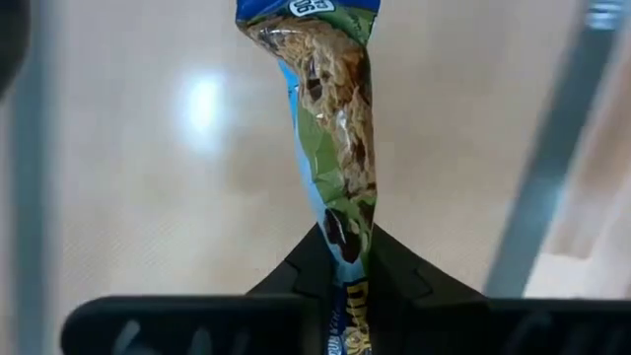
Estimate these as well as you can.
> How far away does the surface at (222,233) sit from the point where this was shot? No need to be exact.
170mm
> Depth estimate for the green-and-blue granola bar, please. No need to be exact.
75mm
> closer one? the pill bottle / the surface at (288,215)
not in this picture
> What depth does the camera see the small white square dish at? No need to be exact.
not in this picture
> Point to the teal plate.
teal plate not found
